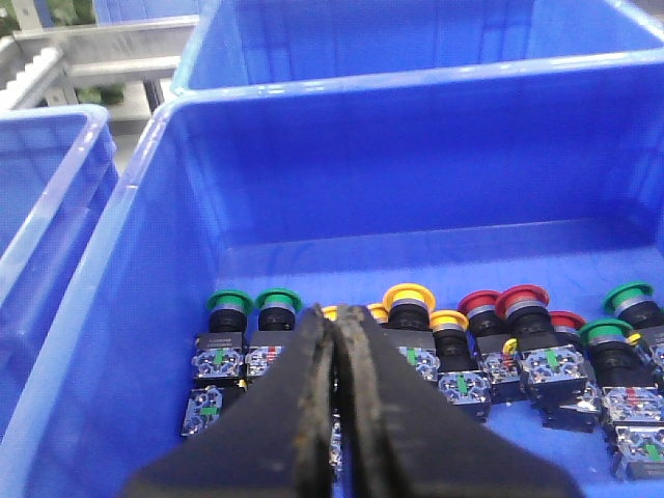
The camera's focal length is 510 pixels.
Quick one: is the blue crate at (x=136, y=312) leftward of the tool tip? yes
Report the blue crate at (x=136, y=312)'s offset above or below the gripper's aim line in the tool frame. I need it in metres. down 0.078 m
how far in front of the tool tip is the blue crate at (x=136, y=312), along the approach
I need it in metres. roughly 0.165 m
